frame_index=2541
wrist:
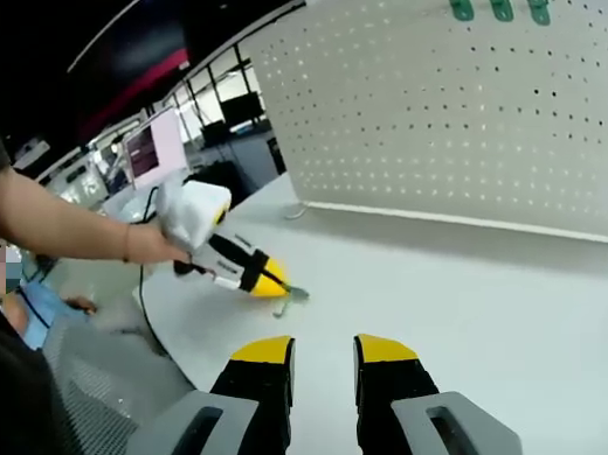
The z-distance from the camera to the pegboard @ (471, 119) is 23.7 cm.
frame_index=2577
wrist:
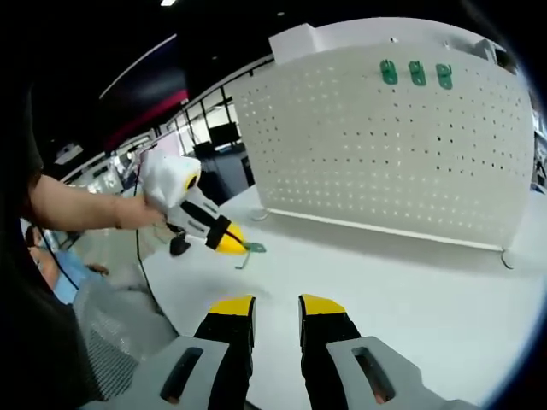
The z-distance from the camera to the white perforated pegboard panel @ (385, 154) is 27.0 cm.
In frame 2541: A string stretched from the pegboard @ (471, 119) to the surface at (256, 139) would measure 216.7 cm.
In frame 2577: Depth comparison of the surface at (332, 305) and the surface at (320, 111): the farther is the surface at (320, 111).
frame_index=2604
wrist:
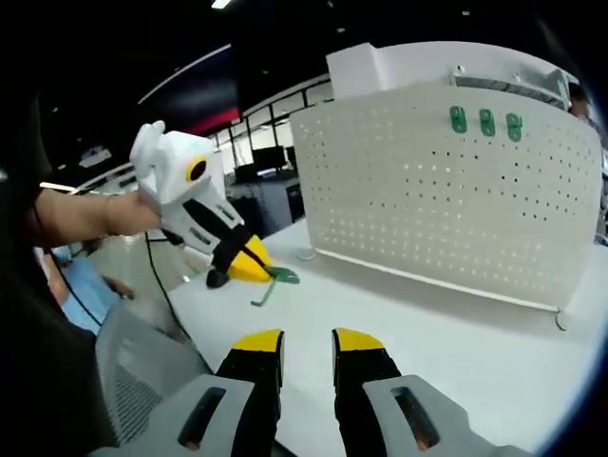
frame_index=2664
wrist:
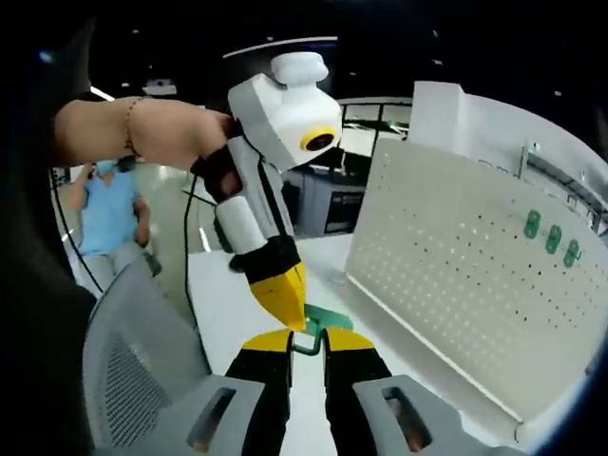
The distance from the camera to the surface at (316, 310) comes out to 13.3 cm.
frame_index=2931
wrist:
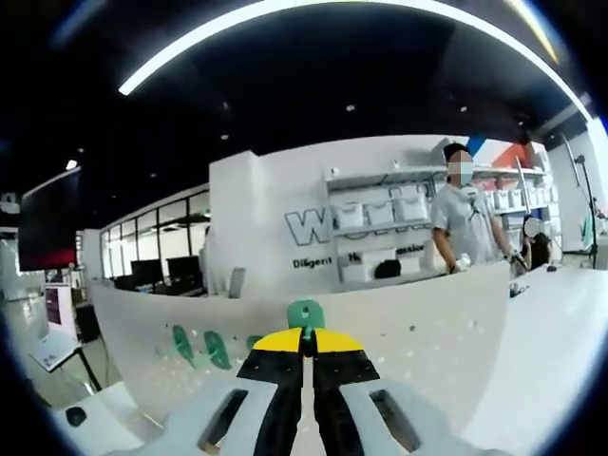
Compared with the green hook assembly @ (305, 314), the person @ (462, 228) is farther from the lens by 88.1 cm.
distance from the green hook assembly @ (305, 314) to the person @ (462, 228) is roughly 132.5 cm
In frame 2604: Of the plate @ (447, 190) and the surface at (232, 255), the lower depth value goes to the surface at (232, 255).
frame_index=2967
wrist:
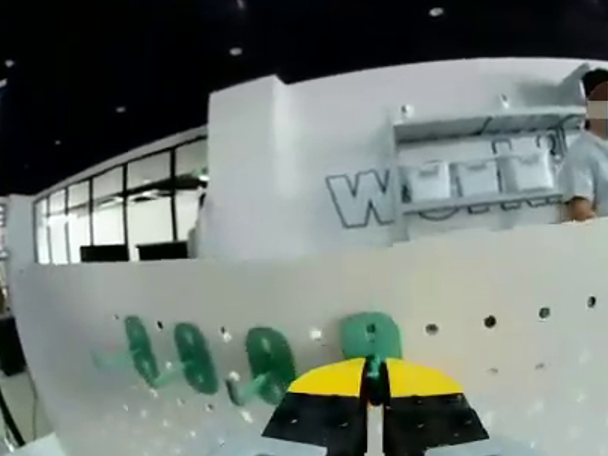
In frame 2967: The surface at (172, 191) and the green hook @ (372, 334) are 416.3 cm apart.
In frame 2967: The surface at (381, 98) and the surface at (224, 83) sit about 146.8 cm from each other.
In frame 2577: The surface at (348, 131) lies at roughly 29.1 cm from the camera.
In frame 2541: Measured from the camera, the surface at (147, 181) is 77.9 cm away.
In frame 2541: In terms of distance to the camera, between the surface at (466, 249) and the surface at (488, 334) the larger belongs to the surface at (466, 249).
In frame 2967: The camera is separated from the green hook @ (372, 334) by 12.7 cm.
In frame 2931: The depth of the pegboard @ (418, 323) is 13.3 cm.
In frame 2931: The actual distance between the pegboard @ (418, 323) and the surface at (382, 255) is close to 209.5 cm.
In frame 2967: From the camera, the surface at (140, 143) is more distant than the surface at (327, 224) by 122.2 cm.
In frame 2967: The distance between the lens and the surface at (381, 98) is 253.7 cm.
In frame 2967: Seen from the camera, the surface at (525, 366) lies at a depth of 10.9 cm.
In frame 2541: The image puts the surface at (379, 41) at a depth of 24.7 cm.
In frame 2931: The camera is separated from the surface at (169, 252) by 361.6 cm.
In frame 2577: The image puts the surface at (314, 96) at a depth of 29.0 cm.
